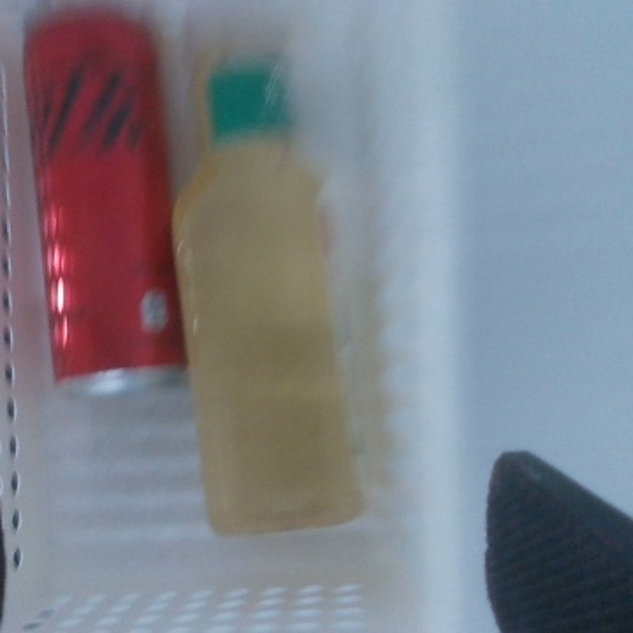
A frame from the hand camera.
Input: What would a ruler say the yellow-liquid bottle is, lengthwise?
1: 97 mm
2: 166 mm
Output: 2: 166 mm
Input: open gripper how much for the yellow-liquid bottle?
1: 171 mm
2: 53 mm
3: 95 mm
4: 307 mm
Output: 2: 53 mm
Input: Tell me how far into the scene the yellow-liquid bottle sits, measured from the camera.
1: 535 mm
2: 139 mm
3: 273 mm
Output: 3: 273 mm
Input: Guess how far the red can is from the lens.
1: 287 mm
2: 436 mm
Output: 1: 287 mm
